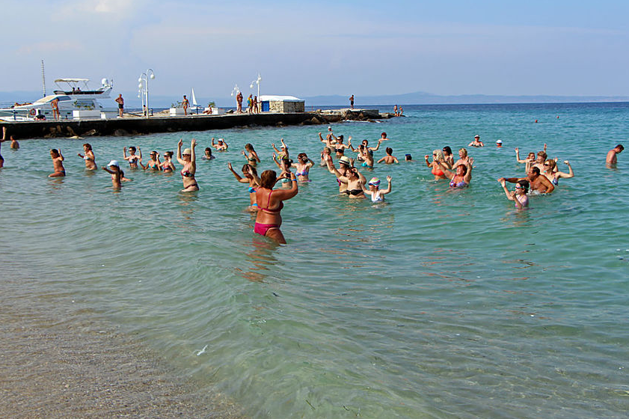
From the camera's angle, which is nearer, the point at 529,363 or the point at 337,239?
the point at 529,363

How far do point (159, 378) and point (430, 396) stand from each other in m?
2.15

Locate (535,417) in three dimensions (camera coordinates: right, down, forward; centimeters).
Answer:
(157, 147, 387)

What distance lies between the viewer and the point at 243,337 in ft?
16.8

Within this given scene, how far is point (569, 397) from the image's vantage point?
4.12 meters

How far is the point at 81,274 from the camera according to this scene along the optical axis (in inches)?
287

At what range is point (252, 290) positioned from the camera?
20.8ft

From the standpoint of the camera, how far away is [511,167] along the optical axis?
1853cm

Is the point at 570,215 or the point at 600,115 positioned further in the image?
the point at 600,115

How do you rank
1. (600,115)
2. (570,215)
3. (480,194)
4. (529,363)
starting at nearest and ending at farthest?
(529,363) < (570,215) < (480,194) < (600,115)

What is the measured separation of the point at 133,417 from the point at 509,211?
9.05m

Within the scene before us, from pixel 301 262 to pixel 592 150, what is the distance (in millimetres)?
20633

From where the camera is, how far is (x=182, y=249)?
8247 millimetres

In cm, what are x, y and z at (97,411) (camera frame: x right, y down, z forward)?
(-153, 143, 391)

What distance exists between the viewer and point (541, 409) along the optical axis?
13.0 feet

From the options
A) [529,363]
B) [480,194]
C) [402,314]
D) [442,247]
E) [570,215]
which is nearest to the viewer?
[529,363]

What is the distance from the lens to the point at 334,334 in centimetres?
520

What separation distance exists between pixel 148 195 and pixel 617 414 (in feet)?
39.3

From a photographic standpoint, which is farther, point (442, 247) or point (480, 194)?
point (480, 194)

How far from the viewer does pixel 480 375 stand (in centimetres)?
444

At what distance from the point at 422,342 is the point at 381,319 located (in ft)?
2.06

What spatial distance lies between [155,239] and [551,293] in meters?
5.97

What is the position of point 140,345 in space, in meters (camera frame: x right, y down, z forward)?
(-1.62, 1.26, 5.12)
